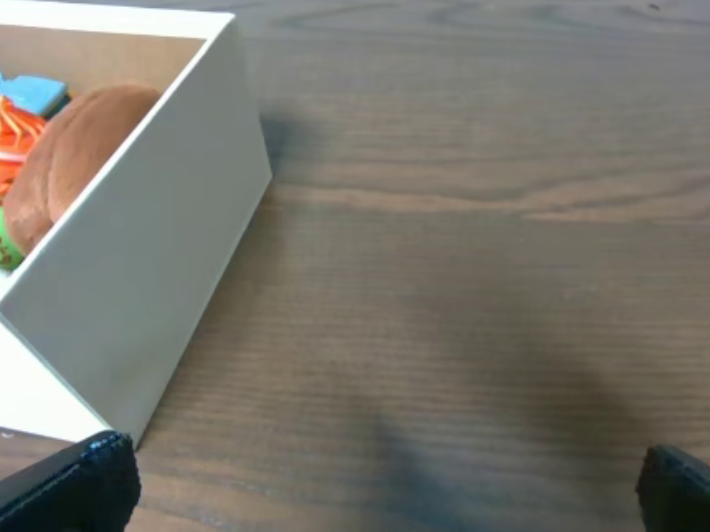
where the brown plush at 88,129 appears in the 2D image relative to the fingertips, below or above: above
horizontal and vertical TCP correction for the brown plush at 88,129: 4.9 inches to the left, then 1.5 inches up
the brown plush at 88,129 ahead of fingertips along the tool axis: 6.2 inches
